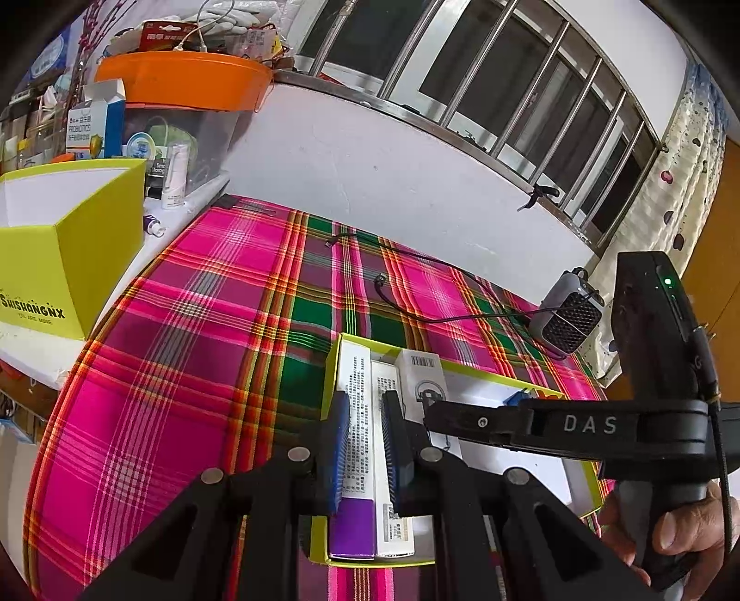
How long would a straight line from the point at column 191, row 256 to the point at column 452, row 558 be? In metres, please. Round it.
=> 0.31 m.
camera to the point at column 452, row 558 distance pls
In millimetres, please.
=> 42 mm.
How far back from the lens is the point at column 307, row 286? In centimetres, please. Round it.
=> 29 cm.
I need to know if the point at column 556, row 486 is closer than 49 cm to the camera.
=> Yes.
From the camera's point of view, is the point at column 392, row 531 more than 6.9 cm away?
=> Yes.
